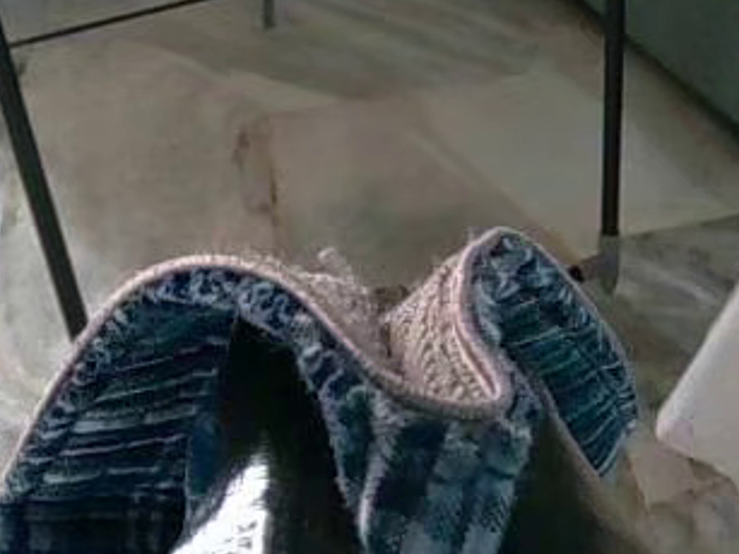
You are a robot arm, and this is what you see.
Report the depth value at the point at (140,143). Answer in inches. 43.8
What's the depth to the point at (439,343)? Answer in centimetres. 6.7
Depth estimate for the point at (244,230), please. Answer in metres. 1.040
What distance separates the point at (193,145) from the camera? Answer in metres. 1.120
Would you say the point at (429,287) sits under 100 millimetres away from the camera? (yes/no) Yes.
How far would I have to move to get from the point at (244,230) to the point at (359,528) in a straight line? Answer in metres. 0.991
